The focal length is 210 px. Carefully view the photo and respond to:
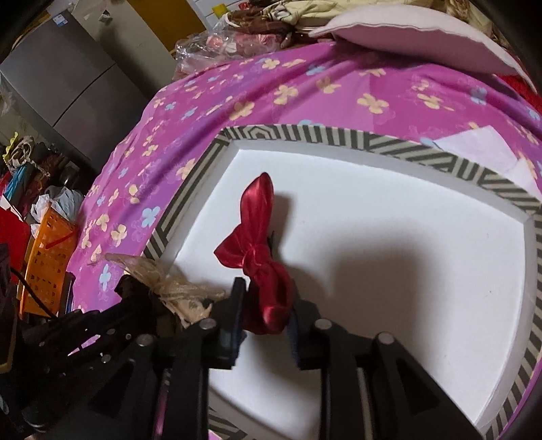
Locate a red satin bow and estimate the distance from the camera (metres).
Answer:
(261, 237), 0.139 metres

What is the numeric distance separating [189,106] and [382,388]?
52.8cm

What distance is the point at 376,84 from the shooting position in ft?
0.657

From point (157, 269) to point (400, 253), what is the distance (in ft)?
0.629

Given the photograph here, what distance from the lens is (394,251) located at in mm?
121

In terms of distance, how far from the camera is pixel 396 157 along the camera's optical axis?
12.9 centimetres

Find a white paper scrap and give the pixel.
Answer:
[474, 146]

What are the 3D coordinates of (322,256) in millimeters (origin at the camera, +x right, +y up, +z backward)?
(43, -18, -141)

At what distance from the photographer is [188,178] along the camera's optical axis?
18.8cm

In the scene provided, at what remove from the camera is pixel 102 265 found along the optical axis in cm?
26.0

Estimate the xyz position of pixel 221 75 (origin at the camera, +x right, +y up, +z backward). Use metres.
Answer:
(-0.108, 0.419, -0.434)

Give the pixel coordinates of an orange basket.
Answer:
(47, 257)

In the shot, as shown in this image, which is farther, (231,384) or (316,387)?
(231,384)

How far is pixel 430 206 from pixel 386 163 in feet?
0.164

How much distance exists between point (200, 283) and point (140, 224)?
155mm

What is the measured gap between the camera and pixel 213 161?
8.12 inches

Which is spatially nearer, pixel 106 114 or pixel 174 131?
pixel 174 131

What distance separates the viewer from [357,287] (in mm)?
123

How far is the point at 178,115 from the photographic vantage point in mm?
395
